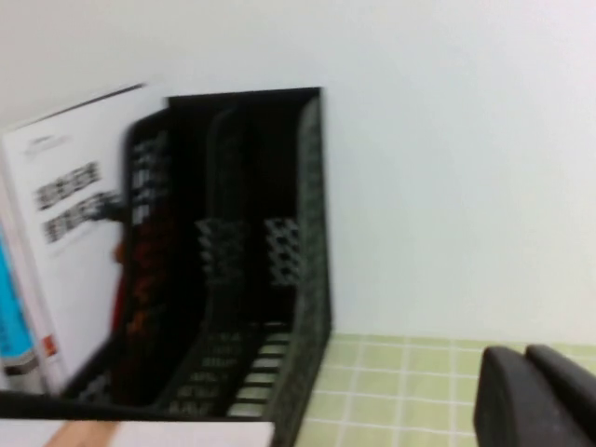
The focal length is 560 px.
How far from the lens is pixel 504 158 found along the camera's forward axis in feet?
1.66

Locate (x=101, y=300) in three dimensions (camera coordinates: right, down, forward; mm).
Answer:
(-161, 60, 480)

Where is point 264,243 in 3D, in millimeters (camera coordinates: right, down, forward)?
(-27, 14, 576)

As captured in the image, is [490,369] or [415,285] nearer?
[490,369]

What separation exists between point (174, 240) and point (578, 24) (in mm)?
401

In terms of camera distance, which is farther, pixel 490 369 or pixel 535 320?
pixel 535 320

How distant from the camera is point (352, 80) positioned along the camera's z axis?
1.664 ft

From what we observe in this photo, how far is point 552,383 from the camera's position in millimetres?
95

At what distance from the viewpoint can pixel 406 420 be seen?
1.609ft

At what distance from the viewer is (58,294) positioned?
43.5 centimetres

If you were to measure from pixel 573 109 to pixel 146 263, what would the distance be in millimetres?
395

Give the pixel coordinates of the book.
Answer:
(141, 433)

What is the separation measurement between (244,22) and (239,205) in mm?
166

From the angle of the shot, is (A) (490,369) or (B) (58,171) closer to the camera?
(A) (490,369)

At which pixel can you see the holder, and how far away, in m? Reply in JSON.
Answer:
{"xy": [243, 262], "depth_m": 0.560}

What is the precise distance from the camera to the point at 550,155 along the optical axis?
0.50 meters

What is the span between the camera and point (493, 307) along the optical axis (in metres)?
0.57

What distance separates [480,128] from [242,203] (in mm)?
229

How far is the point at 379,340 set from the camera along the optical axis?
593 mm
